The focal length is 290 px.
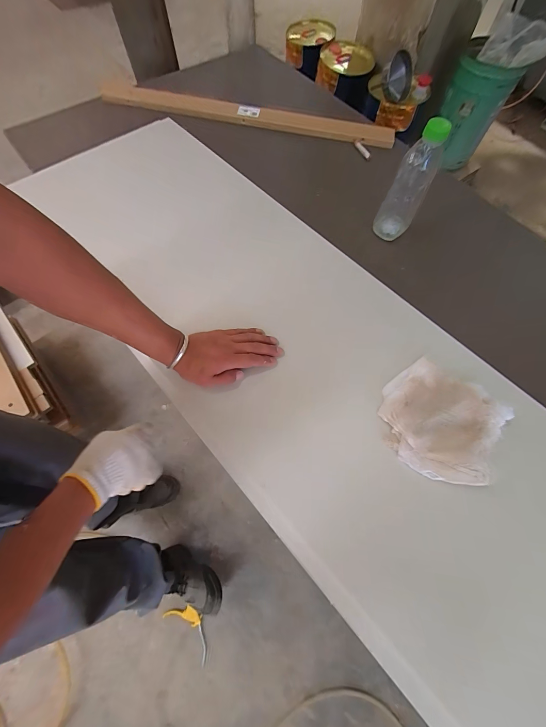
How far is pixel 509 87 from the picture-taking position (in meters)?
1.280

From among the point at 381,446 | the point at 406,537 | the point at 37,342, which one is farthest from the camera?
the point at 37,342

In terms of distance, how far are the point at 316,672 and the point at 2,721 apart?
0.862m

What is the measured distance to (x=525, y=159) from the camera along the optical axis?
1689mm

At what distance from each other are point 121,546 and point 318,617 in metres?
0.628

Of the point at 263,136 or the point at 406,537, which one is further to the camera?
the point at 263,136

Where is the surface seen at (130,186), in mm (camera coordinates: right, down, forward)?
(-374, -464, 756)

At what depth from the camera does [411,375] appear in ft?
1.551

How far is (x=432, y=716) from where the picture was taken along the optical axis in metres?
0.335

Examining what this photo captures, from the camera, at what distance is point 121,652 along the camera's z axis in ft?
2.753

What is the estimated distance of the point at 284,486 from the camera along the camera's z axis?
415 millimetres

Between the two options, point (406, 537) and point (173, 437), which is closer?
point (406, 537)

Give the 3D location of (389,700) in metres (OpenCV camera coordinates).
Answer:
(0.328, 0.949, 0.811)

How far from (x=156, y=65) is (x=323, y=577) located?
1441mm

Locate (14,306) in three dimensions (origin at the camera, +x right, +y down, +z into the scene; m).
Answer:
(-1.063, -0.235, 1.188)

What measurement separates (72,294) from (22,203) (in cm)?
9.2

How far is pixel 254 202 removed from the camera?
668 millimetres

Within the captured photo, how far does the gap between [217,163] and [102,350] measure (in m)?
0.877

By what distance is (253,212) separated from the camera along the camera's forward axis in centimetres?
67.4

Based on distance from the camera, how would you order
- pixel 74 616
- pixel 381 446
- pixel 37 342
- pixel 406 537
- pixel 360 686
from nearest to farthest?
1. pixel 406 537
2. pixel 381 446
3. pixel 74 616
4. pixel 360 686
5. pixel 37 342

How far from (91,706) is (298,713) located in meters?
0.570

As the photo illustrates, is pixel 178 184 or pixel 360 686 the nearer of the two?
pixel 178 184

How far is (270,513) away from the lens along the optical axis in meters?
0.406
